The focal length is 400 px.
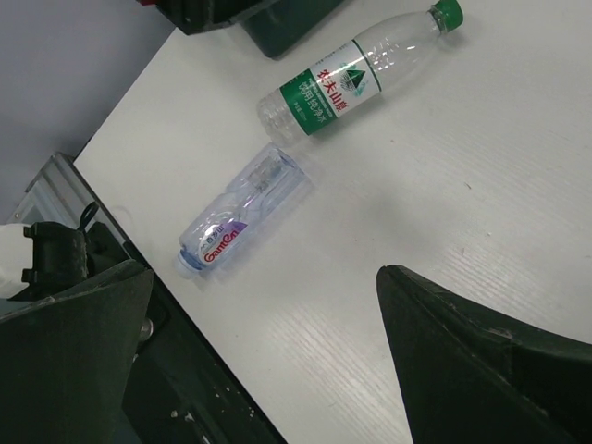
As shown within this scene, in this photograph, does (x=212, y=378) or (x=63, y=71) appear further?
(x=63, y=71)

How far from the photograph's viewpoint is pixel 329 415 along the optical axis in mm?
381

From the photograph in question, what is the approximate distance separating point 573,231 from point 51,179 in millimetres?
706

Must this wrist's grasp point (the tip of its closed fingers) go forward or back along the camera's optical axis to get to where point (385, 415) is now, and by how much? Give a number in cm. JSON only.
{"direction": "forward", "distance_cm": 21.4}

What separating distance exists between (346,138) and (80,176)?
0.436 metres

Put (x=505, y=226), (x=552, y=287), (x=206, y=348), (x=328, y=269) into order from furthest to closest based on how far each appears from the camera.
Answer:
(x=206, y=348), (x=328, y=269), (x=505, y=226), (x=552, y=287)

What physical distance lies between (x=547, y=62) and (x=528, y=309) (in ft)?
0.765

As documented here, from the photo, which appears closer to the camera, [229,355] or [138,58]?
[229,355]

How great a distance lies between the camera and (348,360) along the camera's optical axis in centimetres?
38.8

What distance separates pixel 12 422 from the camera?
0.220ft

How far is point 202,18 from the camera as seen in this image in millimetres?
152

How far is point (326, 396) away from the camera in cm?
38.6

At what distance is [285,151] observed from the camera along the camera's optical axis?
480 mm

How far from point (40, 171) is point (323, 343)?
569mm

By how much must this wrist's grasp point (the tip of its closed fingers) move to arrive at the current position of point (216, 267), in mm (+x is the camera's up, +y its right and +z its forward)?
(-37, -82, 323)

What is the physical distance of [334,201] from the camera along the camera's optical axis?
43.8cm

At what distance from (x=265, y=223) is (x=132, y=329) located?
336 mm

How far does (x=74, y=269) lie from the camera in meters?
0.406

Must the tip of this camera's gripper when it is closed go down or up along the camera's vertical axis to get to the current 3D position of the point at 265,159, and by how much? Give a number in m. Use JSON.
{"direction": "up", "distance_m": 0.085}

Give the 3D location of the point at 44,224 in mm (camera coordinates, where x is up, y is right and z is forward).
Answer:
(-2, -264, 400)

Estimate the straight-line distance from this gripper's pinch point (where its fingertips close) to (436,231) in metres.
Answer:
0.280

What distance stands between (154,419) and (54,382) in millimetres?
430

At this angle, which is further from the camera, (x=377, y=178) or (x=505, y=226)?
(x=377, y=178)

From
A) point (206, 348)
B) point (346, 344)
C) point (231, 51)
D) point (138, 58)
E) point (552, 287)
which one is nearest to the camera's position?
point (552, 287)

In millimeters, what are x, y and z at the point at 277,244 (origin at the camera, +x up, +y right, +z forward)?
(-25, -21, 449)

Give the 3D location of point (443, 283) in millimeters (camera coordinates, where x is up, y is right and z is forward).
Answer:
(-56, 134, 374)

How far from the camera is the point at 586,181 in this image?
35.3 centimetres
